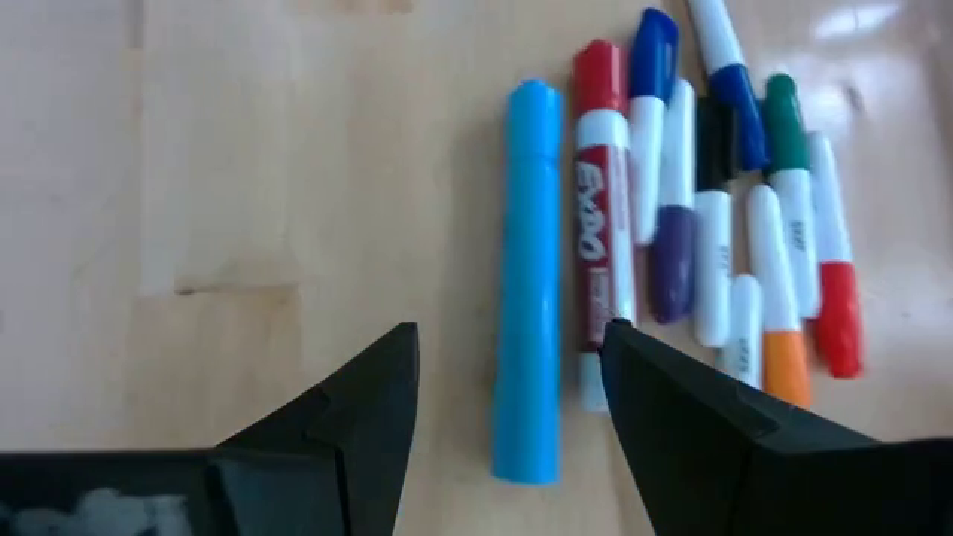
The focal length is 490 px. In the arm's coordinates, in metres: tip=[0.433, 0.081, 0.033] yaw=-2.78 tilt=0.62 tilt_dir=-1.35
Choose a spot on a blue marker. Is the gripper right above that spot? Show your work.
Blue marker: at (527, 352)
Where the gripper would land: (508, 357)
Offset right in the image ≈ 0.005 m
Offset up in the image ≈ 0.001 m
Image right, in the arm's axes = (cos(yaw), sin(yaw)) = (cos(-2.78), sin(-2.78)) = (-0.935, -0.354)
Image up, in the arm's axes = (-sin(yaw), cos(yaw)) = (0.354, -0.935)
Move = offset right * image right + offset up * image up = 0.005 * (-0.935, -0.354) + 0.001 * (0.354, -0.935) = (-0.004, -0.003) m
Goal = tip + move = (0.433, 0.081) + (-0.004, -0.003) = (0.429, 0.078) m
Length of the move = sqrt((-0.004)^2 + (-0.003)^2) = 0.005 m
Lined up (within 0.02 m)? 0.005 < 0.02, so yes
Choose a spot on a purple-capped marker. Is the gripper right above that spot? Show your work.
Purple-capped marker: at (673, 246)
Where the gripper would land: (508, 357)
Offset right in the image ≈ 0.055 m
Offset up in the image ≈ 0.035 m
Image right, in the arm's axes = (cos(yaw), sin(yaw)) = (cos(-2.78), sin(-2.78)) = (-0.935, -0.354)
Image up, in the arm's axes = (-sin(yaw), cos(yaw)) = (0.354, -0.935)
Move = offset right * image right + offset up * image up = 0.055 * (-0.935, -0.354) + 0.035 * (0.354, -0.935) = (-0.039, -0.052) m
Goal = tip + move = (0.433, 0.081) + (-0.039, -0.052) = (0.394, 0.029) m
Length of the move = sqrt((-0.039)^2 + (-0.052)^2) = 0.065 m
Lined up (within 0.02 m)? 0.065 >= 0.02, so no
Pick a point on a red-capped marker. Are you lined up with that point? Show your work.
Red-capped marker: at (603, 246)
Where the gripper would land: (508, 357)
Offset right in the image ≈ 0.029 m
Offset up in the image ≈ 0.033 m
Image right, in the arm's axes = (cos(yaw), sin(yaw)) = (cos(-2.78), sin(-2.78)) = (-0.935, -0.354)
Image up, in the arm's axes = (-sin(yaw), cos(yaw)) = (0.354, -0.935)
Move = offset right * image right + offset up * image up = 0.029 * (-0.935, -0.354) + 0.033 * (0.354, -0.935) = (-0.015, -0.041) m
Goal = tip + move = (0.433, 0.081) + (-0.015, -0.041) = (0.418, 0.040) m
Length of the move = sqrt((-0.015)^2 + (-0.041)^2) = 0.044 m
Lined up (within 0.02 m)? 0.044 >= 0.02, so no
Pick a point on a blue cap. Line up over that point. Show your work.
Blue cap: at (652, 54)
Where the gripper would land: (508, 357)
Offset right in the image ≈ 0.054 m
Offset up in the image ≈ 0.103 m
Image right, in the arm's axes = (cos(yaw), sin(yaw)) = (cos(-2.78), sin(-2.78)) = (-0.935, -0.354)
Image up, in the arm's axes = (-sin(yaw), cos(yaw)) = (0.354, -0.935)
Move = offset right * image right + offset up * image up = 0.054 * (-0.935, -0.354) + 0.103 * (0.354, -0.935) = (-0.014, -0.115) m
Goal = tip + move = (0.433, 0.081) + (-0.014, -0.115) = (0.419, -0.034) m
Length of the move = sqrt((-0.014)^2 + (-0.115)^2) = 0.116 m
Already lined up (within 0.02 m)? 0.116 >= 0.02, so no
